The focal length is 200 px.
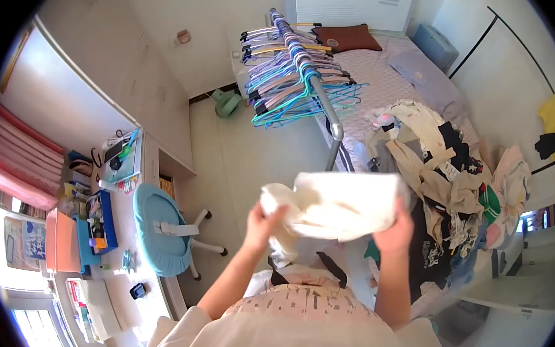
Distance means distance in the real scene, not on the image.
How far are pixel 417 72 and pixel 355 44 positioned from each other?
473 mm

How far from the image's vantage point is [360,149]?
90.2cm

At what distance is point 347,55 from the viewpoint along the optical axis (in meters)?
1.082

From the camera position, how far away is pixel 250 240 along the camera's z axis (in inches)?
14.42

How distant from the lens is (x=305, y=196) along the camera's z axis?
0.534 meters

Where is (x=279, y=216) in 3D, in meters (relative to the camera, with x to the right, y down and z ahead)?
(0.004, 0.084, 0.385)

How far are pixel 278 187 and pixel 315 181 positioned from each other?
13.7 cm

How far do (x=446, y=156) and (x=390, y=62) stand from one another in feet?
2.630

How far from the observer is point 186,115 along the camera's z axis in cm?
152.4

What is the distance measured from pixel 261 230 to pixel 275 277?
0.158 meters

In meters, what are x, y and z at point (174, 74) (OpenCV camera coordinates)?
(-0.786, -0.756, 1.215)

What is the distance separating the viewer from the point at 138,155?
760mm

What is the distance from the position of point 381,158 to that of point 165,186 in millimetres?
1375

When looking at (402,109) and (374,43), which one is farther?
(374,43)

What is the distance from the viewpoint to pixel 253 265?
1.225ft

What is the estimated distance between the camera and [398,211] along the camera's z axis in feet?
0.894

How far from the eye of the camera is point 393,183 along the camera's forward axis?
280 millimetres

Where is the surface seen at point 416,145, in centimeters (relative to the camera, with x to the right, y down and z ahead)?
(60.8, -13.0, 70.9)

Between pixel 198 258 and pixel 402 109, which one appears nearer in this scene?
pixel 402 109

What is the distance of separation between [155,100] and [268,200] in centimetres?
115.9
